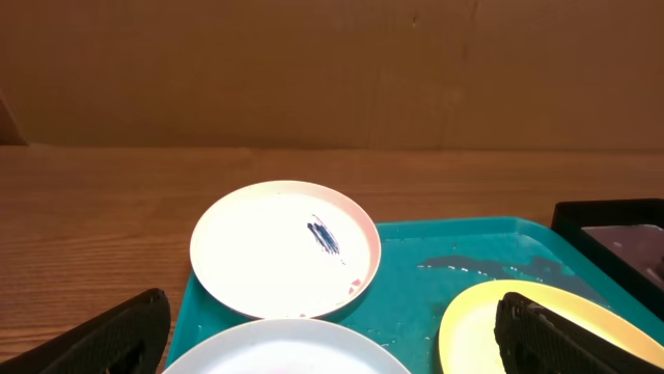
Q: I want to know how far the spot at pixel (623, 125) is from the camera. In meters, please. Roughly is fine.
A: Approximately 0.67 m.
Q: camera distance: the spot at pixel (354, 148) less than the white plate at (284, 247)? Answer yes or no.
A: No
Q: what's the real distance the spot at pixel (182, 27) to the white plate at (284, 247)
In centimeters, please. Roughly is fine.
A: Somewhere around 39 cm.
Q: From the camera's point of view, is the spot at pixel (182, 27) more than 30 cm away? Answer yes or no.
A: Yes
